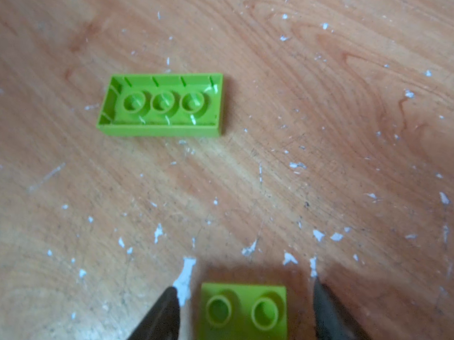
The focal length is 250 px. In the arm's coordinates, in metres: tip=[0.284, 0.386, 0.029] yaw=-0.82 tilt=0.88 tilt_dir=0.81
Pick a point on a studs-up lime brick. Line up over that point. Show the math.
Studs-up lime brick: pixel (240, 332)
Going straight down, the gripper lands at: (248, 298)
Gap right in the picture ≈ -0.002 m
Gap up in the picture ≈ -0.009 m
Picture right, in the arm's axes = (cos(yaw), sin(yaw)) = (cos(-0.82), sin(-0.82)) = (0.682, -0.731)
Picture up, in the arm's axes = (-sin(yaw), cos(yaw)) = (0.731, 0.682)
Move = gap right × picture right + gap up × picture up = -0.002 × (0.682, -0.731) + (-0.009) × (0.731, 0.682) = (-0.008, -0.005) m
Goal = tip + move = (0.284, 0.386) + (-0.008, -0.005) = (0.276, 0.381) m
Distance to move = √((-0.008)² + (-0.005)²) = 0.009 m
Lined up to begin with (within 0.02 m)? 0.009 < 0.02, so yes
